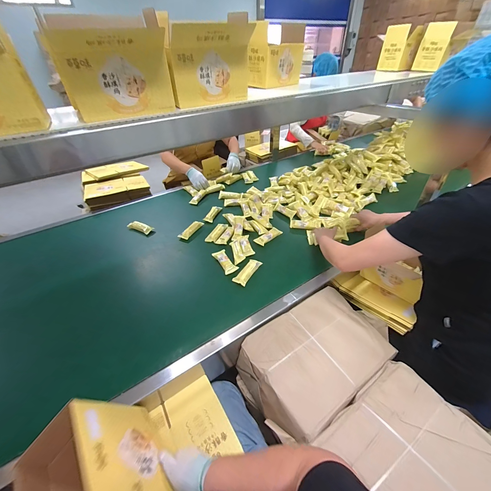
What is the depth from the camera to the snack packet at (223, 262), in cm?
89.8
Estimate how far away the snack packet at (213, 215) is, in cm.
118.2
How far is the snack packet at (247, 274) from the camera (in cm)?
85.1
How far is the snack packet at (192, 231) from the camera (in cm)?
108.1
